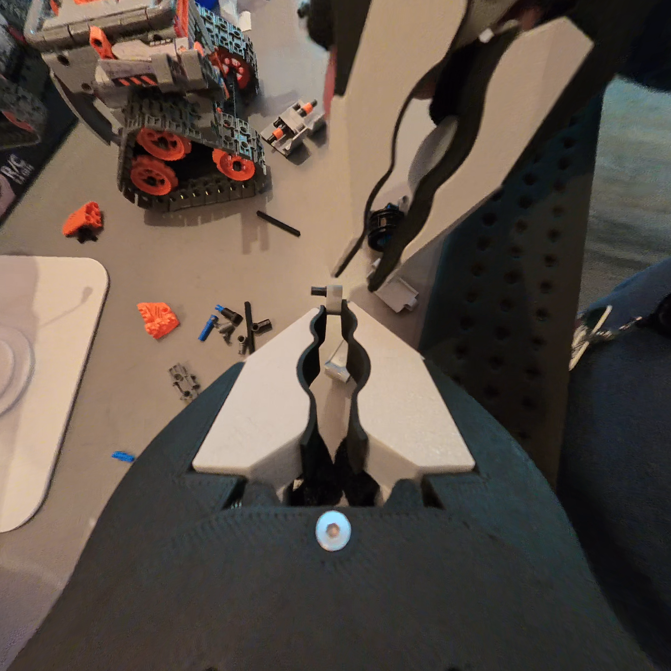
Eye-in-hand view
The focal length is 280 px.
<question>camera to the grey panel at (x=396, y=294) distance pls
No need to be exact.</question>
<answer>~23 cm.</answer>
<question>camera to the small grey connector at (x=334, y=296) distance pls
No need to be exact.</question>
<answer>~14 cm.</answer>
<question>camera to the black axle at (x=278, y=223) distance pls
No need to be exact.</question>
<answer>~25 cm.</answer>
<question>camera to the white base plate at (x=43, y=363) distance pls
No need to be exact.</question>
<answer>~24 cm.</answer>
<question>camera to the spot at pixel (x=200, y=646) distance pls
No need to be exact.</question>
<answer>~4 cm.</answer>
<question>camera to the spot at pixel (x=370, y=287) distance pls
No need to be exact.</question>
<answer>~14 cm.</answer>
